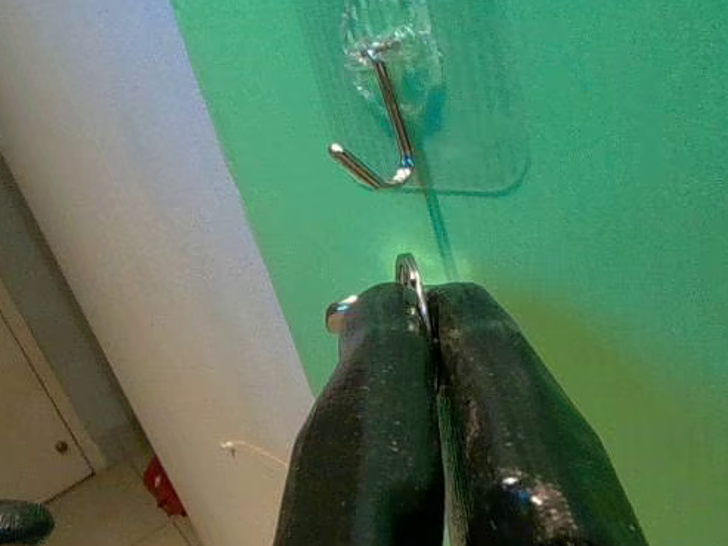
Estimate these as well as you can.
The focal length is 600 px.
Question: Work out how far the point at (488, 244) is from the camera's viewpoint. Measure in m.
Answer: 0.114

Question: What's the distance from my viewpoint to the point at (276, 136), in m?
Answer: 0.164

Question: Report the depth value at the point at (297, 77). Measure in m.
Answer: 0.142

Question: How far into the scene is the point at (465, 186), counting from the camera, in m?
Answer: 0.113

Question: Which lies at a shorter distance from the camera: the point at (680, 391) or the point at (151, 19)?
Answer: point at (680, 391)

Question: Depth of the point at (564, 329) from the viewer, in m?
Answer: 0.108

